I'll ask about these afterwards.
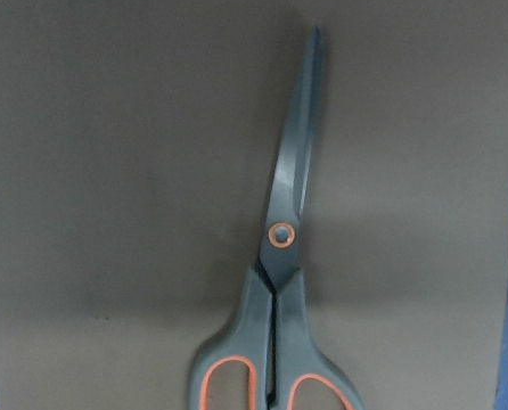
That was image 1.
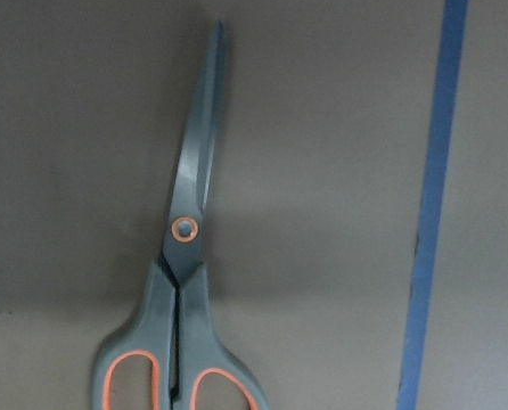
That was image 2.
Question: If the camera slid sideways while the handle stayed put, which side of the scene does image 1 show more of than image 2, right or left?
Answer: Left

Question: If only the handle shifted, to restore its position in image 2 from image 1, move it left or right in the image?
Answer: Left

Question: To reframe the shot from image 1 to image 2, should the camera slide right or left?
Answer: Right

